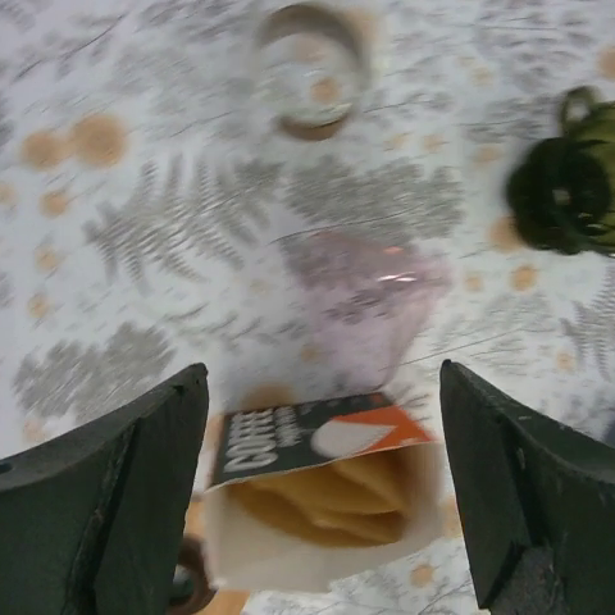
Operator: Judging by the image, how wide do you think the box is? Report lengths in centimeters.
Robot: Roughly 13.4 centimetres
Operator: If I'm looking through this camera, how far away is the box? Report lengths in centimeters.
Robot: Roughly 32.2 centimetres
